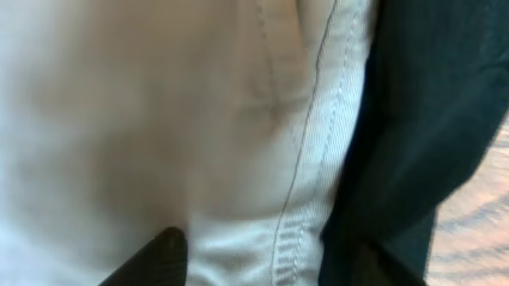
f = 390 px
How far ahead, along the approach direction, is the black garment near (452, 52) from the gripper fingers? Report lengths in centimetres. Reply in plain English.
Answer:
In the gripper's forward direction, the gap from the tips to the black garment near (452, 52) measures 2.0 centimetres.
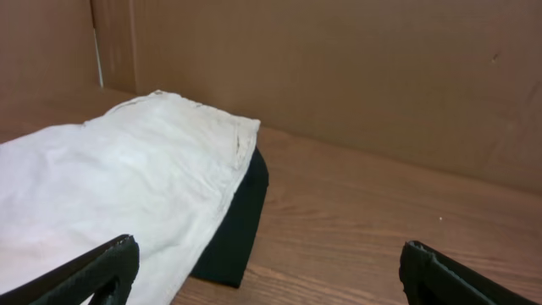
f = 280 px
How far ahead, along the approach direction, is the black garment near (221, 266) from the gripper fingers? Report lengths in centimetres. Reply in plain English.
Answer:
In the gripper's forward direction, the gap from the tips to the black garment near (221, 266) measures 13.9 centimetres.
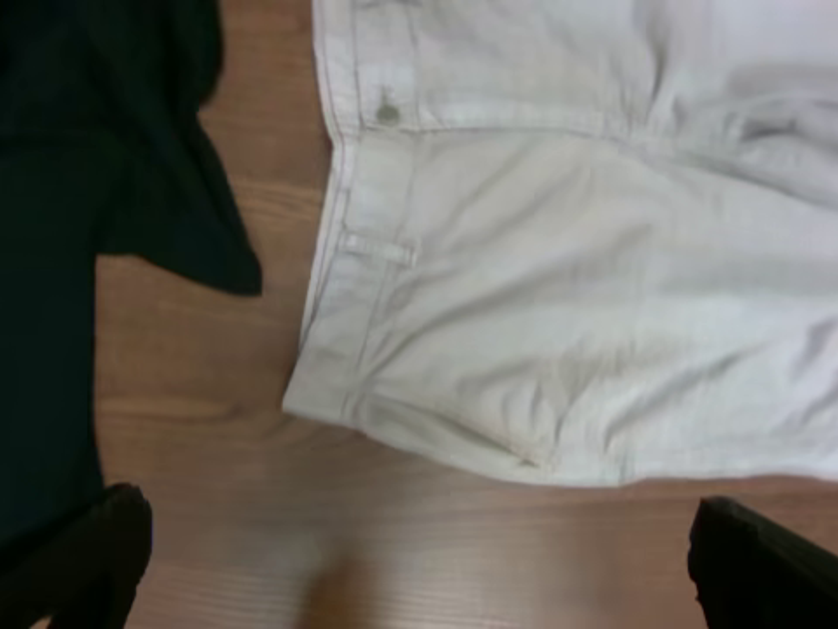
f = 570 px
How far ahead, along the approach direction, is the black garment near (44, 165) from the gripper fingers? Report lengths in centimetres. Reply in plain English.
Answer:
In the gripper's forward direction, the gap from the tips to the black garment near (44, 165) measures 30.6 centimetres.
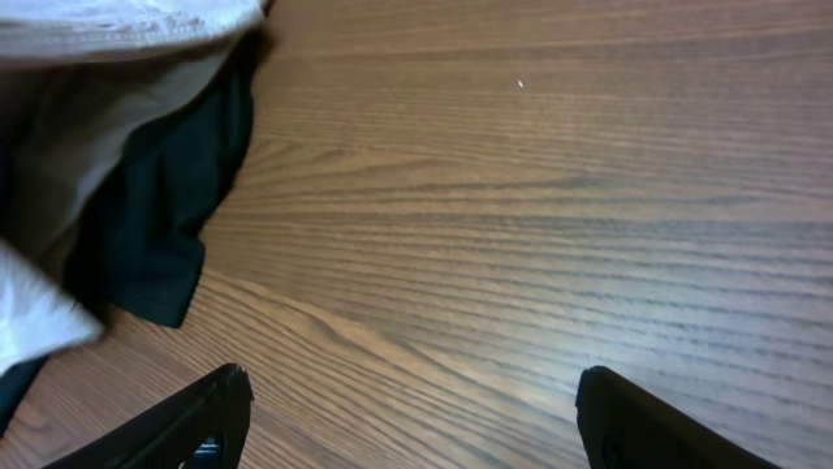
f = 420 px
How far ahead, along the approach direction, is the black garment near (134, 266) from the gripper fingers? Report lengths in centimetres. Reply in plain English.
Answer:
In the gripper's forward direction, the gap from the tips to the black garment near (134, 266) measures 23.0 centimetres.
